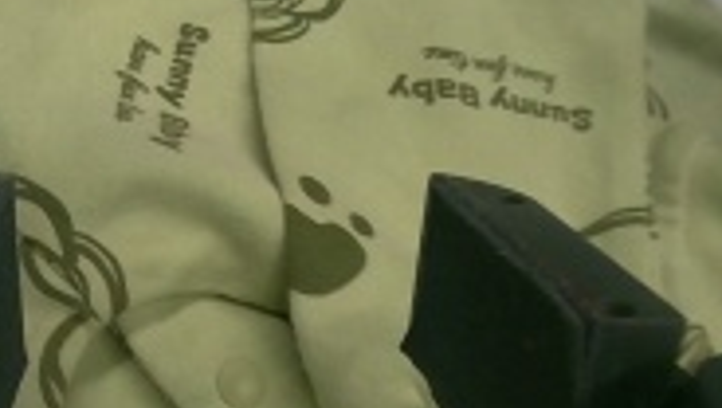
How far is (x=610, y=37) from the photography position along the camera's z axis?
0.229 metres

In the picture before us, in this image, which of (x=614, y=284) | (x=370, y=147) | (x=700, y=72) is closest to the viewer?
(x=614, y=284)

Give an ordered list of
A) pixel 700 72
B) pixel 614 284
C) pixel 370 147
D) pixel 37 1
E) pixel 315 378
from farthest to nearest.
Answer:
pixel 700 72
pixel 370 147
pixel 37 1
pixel 315 378
pixel 614 284

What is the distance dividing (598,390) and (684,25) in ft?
0.684

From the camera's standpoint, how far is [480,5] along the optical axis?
22.5 centimetres

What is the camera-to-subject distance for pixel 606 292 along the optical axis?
0.088 m

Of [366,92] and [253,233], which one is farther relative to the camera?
[366,92]

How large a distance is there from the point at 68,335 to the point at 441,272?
67 mm

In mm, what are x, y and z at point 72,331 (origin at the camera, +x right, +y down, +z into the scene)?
(-49, 22, 140)

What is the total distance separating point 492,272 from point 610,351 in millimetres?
19

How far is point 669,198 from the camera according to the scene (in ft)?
0.701

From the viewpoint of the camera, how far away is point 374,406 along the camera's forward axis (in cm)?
14.8

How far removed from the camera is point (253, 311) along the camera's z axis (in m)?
0.165

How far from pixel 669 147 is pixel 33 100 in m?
0.150

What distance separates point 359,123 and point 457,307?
0.096 metres

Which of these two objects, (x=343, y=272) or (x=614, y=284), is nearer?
(x=614, y=284)

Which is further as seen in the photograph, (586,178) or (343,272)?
(586,178)

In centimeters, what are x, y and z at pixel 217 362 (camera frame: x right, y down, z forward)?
(-2.7, 2.9, 15.6)

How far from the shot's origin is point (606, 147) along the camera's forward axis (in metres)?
0.217

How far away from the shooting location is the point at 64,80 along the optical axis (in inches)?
6.52

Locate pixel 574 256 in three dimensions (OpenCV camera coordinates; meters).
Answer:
(0.022, 0.006, 0.096)

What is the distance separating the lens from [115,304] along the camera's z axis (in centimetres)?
14.4

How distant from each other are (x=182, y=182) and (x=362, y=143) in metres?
0.050
